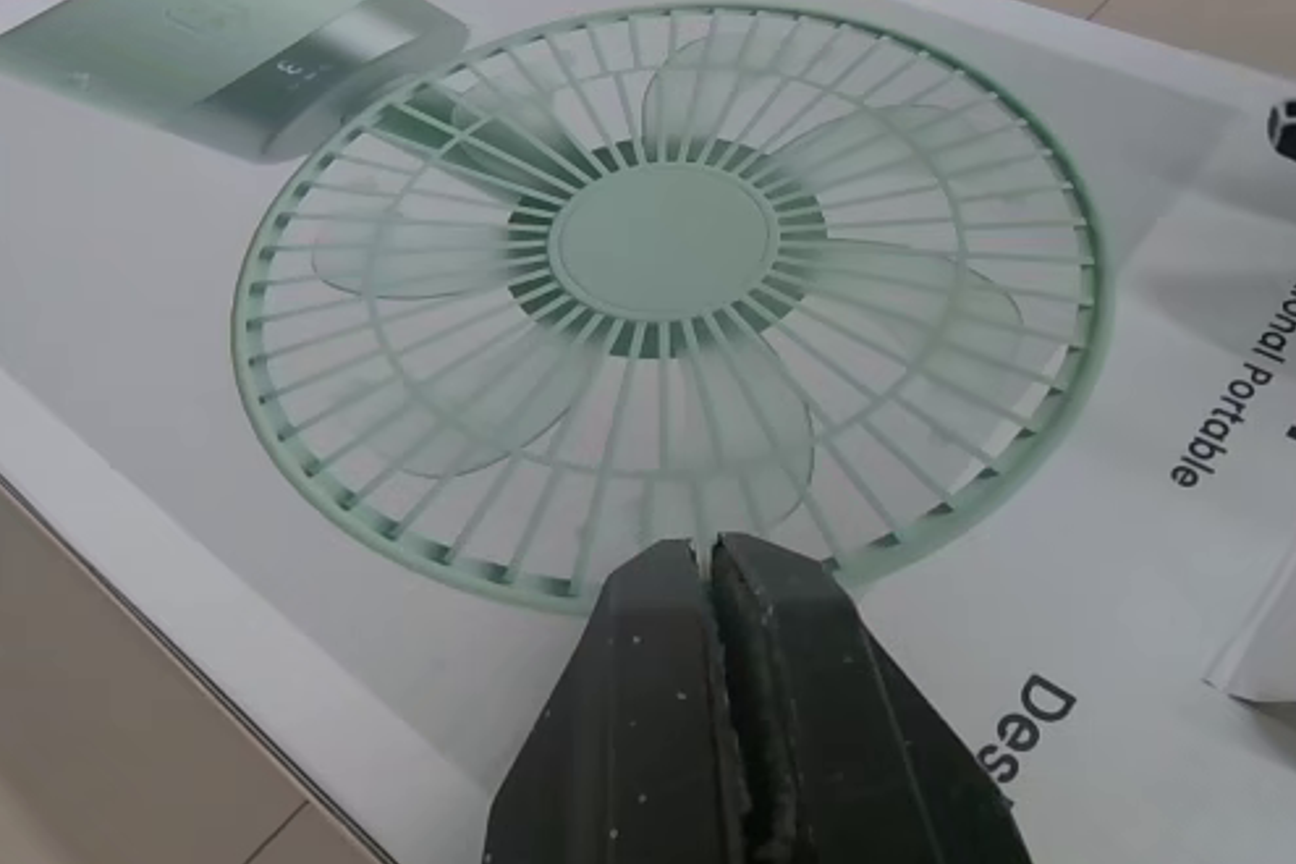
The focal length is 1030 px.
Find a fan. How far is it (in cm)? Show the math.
Position in the image: (697, 273)
Edges: (233, 347), (1101, 258)
Size in the image = sqrt((1101 - 233)^2 + (347 - 258)^2) = 873 px
True size ≈ 11.1 cm
Depth = focal length * true size / size in the image = 1030 * 11.1 / 873 = 13.1 cm
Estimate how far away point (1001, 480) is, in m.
0.112
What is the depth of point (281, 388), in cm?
12.7
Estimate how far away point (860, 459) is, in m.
0.115
